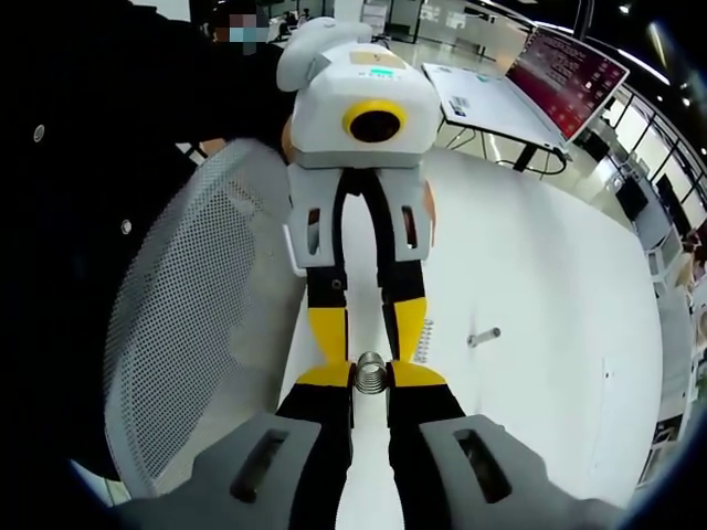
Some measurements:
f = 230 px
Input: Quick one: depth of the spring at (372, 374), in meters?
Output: Maybe 0.102 meters.
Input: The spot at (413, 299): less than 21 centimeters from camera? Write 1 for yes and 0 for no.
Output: 1
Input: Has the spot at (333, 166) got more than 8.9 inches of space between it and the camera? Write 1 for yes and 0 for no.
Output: 0
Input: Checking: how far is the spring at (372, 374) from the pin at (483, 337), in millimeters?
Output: roughly 189 millimeters
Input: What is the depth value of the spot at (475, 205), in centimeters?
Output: About 38.0 centimeters.
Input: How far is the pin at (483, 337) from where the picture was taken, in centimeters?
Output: 23.2 centimeters or so.
